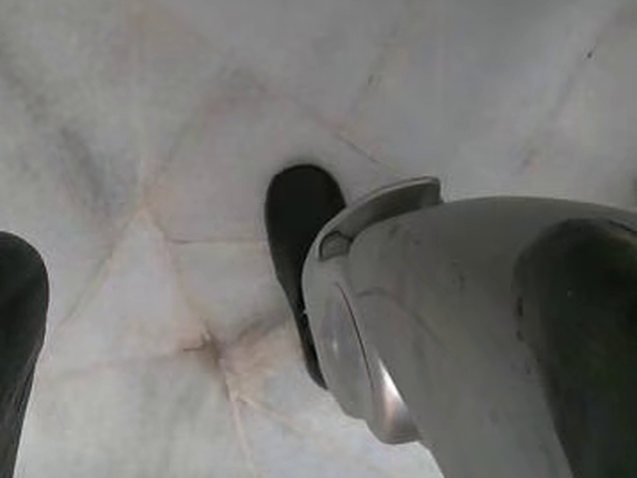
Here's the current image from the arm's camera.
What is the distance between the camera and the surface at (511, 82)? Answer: About 59.1 cm
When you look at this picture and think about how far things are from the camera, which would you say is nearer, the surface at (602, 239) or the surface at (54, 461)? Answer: The surface at (602, 239)
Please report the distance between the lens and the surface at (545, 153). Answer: About 60.2 cm
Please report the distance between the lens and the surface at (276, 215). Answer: About 58.2 cm
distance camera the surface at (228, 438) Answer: About 61.7 cm
